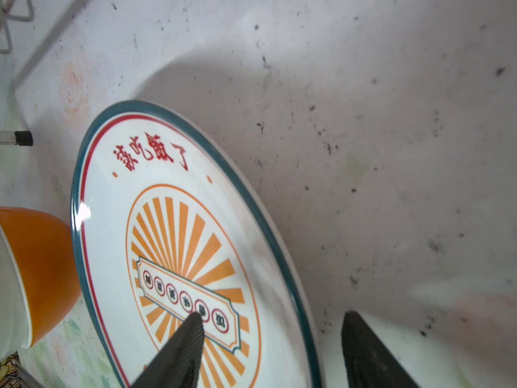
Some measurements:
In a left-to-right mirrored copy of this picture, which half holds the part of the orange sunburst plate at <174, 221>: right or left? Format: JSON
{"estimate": "right"}
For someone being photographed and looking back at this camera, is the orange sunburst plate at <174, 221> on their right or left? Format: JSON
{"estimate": "right"}
